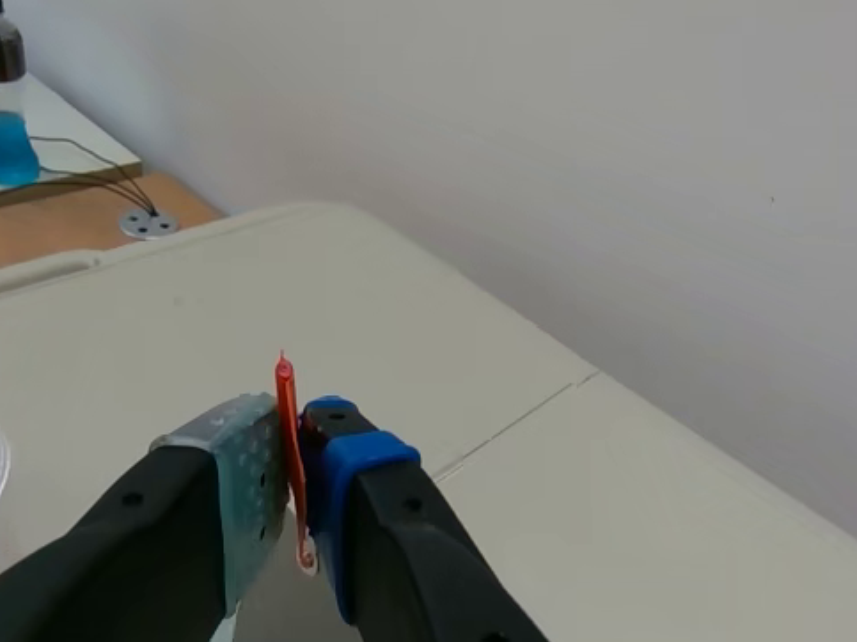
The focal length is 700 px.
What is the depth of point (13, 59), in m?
0.808
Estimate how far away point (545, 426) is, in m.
0.427
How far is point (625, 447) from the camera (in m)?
0.425
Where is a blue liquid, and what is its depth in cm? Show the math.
Location: (7, 153)
Endpoints: (11, 112), (11, 185)
Size in the image = 185 - 112 = 73 px
Actual size: about 9.0 cm
Distance = focal length * actual size / size in the image = 700 * 9.0 / 73 = 86.3 cm
